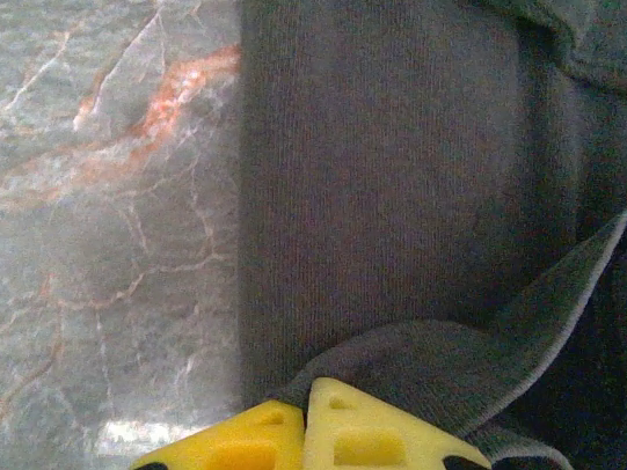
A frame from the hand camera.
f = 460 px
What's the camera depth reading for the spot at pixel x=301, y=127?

10.5 cm or so.

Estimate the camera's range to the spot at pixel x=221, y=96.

Close to 10.4 cm.

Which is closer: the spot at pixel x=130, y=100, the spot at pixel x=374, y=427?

Looks like the spot at pixel x=374, y=427.

